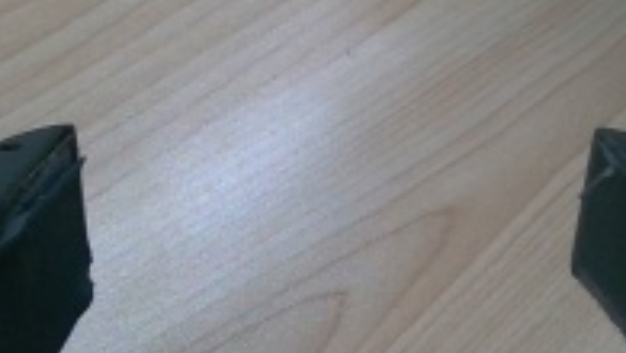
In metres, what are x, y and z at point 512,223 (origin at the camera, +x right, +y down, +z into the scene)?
(0.054, 0.013, 0.191)

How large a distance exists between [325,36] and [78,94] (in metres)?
0.07

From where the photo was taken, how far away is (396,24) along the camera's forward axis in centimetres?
21.3

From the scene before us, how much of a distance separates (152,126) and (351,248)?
0.195 feet

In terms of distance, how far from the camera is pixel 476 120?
0.668 feet

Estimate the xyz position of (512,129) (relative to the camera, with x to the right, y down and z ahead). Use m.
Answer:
(0.058, -0.014, 0.205)

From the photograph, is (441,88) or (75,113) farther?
(441,88)

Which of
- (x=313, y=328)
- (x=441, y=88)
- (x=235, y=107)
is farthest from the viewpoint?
(x=441, y=88)

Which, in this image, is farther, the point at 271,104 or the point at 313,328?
the point at 271,104

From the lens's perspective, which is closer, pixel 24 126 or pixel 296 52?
pixel 24 126

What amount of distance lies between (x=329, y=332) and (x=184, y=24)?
0.308ft

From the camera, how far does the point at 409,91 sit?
0.20 meters

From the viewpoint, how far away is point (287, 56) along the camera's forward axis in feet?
0.65

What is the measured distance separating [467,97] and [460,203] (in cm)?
3.5

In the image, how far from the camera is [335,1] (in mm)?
211

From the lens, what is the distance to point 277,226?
17.3 cm

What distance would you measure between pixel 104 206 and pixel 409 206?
7.8cm

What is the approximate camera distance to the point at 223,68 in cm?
19.0

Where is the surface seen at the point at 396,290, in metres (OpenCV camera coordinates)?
(0.020, 0.028, 0.173)

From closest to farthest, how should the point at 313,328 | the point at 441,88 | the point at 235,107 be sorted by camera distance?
the point at 313,328, the point at 235,107, the point at 441,88

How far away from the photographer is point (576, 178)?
203 mm

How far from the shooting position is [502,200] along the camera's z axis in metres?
0.19
